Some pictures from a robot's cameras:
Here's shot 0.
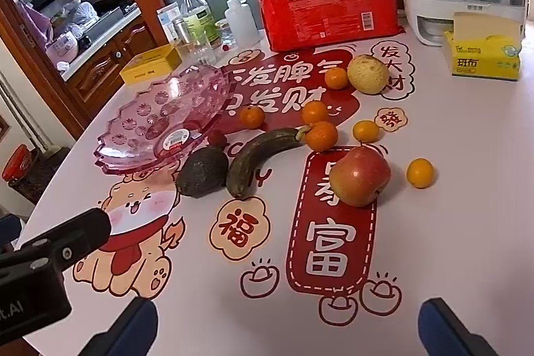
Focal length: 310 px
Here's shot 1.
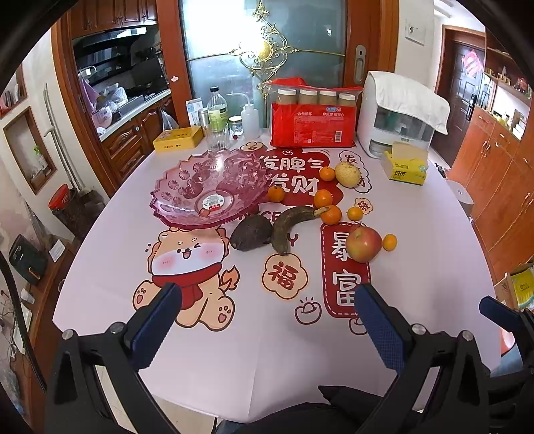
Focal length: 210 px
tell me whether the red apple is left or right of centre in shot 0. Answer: right
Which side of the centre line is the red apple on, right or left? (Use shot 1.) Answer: right
